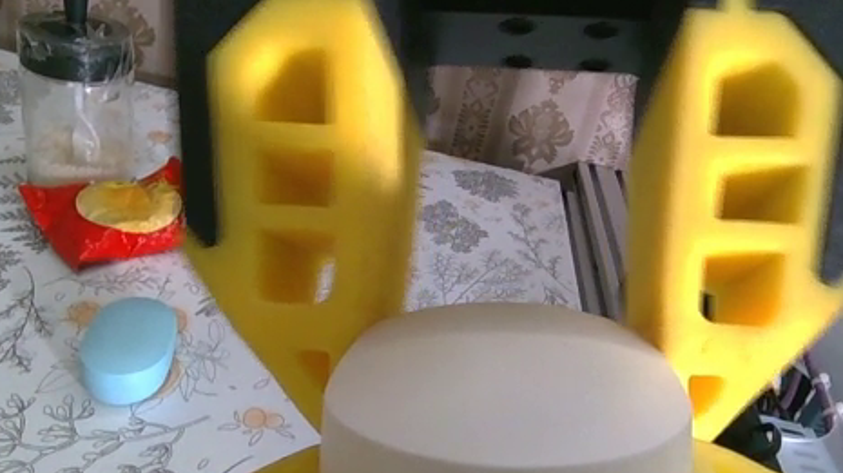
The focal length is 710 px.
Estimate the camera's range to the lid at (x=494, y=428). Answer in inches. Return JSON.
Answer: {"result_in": 2.5}
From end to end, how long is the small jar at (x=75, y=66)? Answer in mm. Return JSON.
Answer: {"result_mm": 99}
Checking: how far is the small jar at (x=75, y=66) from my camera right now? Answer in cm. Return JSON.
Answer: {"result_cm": 42.4}
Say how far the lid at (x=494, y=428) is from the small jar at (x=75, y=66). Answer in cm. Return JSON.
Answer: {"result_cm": 45.6}
